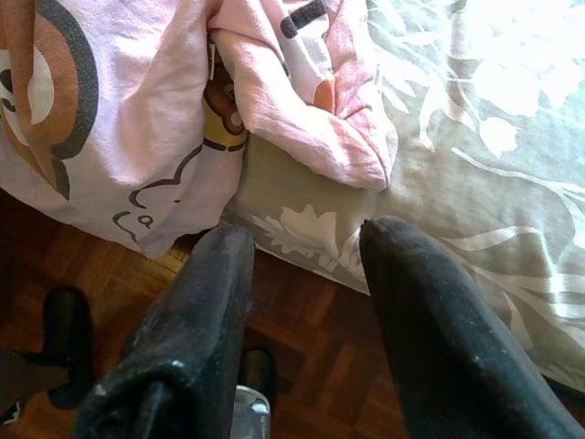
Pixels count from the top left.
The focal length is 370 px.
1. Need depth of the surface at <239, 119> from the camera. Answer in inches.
about 9.6 in
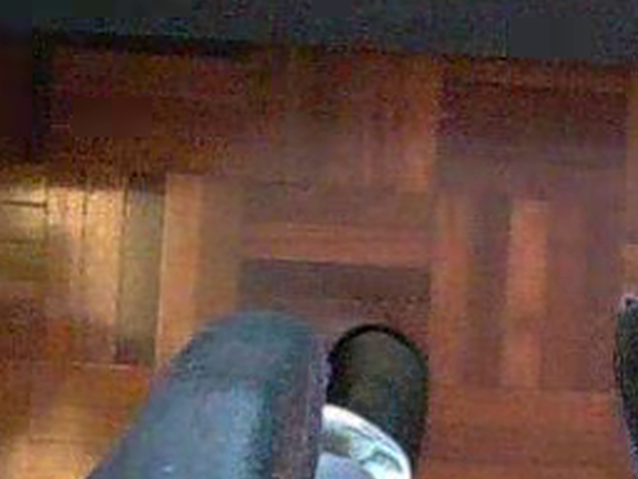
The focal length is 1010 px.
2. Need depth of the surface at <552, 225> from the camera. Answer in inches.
about 27.1 in
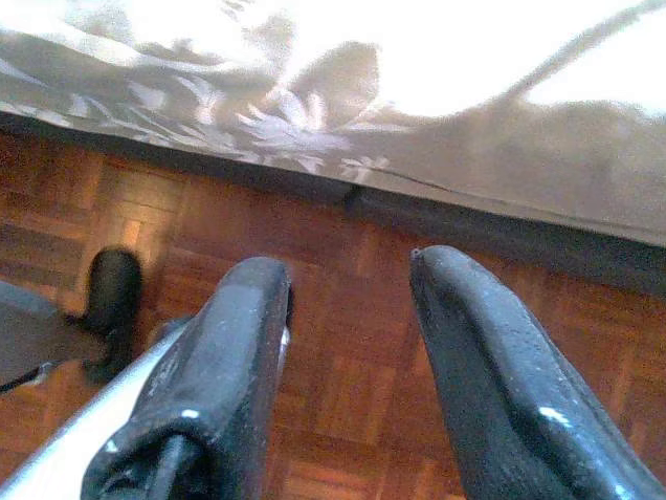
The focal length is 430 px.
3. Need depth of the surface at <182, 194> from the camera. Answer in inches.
about 26.1 in
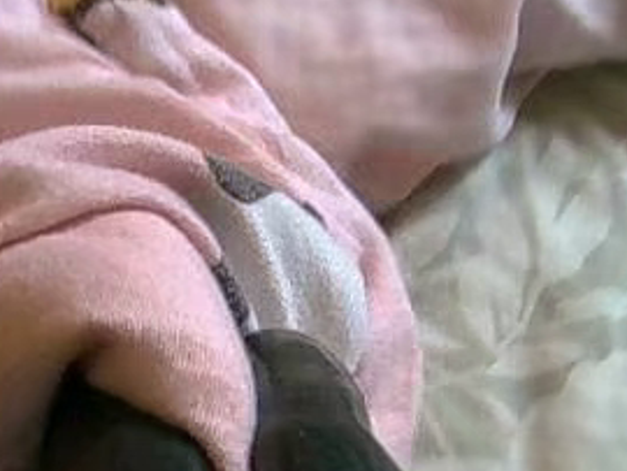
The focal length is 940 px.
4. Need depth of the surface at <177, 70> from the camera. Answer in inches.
about 7.9 in
